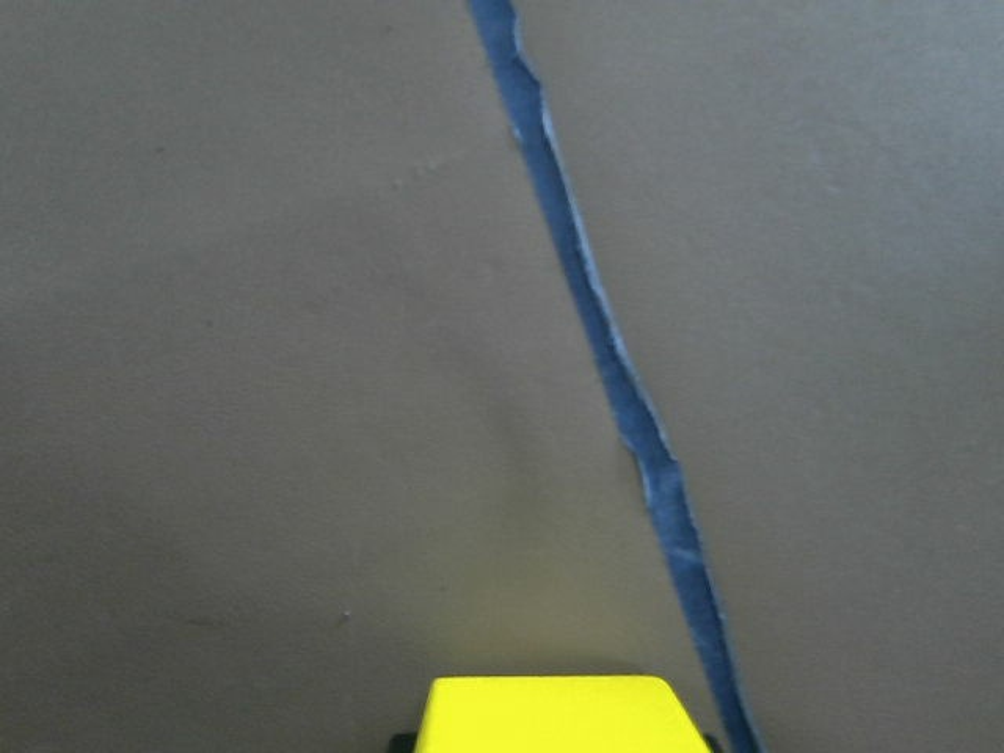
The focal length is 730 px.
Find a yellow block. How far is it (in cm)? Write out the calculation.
Position in the image: (618, 712)
Edge pixels: (425, 714), (686, 714)
Size in the image = 686 - 425 = 261 px
True size ≈ 4.9 cm
Depth = focal length × true size / size in the image = 730 × 4.9 / 261 = 13.7 cm
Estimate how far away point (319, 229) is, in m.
0.160
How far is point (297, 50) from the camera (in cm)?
16.1
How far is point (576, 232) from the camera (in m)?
0.161
